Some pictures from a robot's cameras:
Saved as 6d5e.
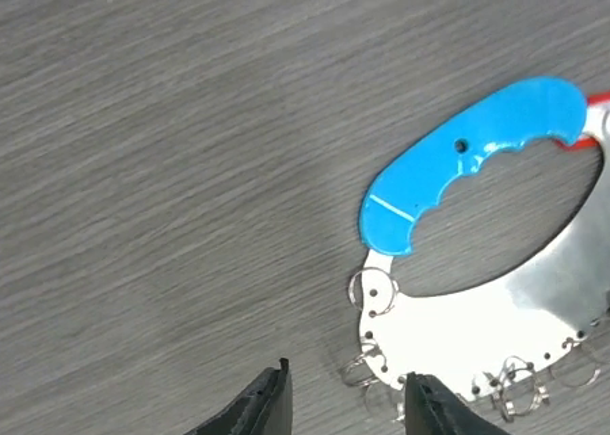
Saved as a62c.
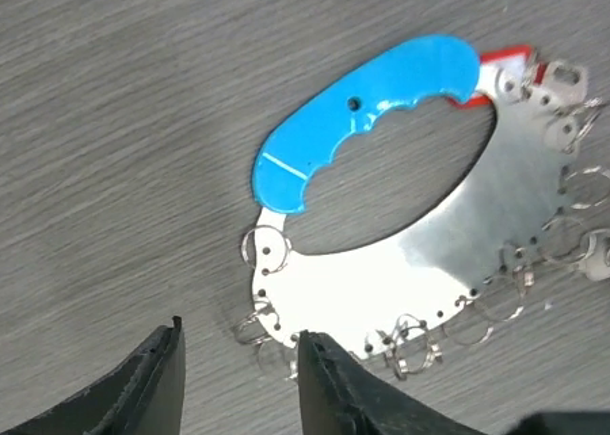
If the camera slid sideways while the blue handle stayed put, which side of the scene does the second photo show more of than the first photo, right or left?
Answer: Right.
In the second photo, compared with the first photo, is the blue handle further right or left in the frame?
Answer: Left.
